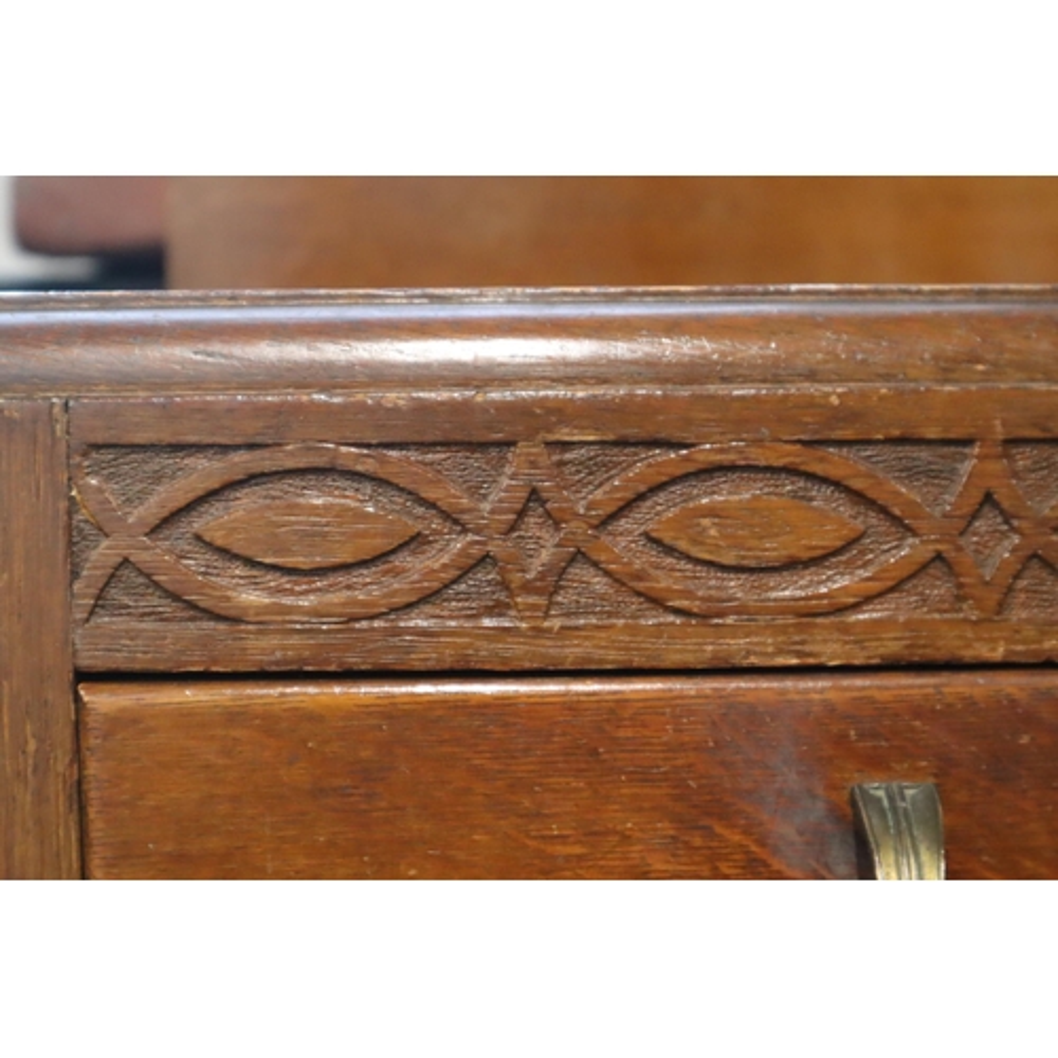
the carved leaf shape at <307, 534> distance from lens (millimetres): 339
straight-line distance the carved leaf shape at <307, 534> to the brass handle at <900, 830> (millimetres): 153
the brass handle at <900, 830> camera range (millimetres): 334
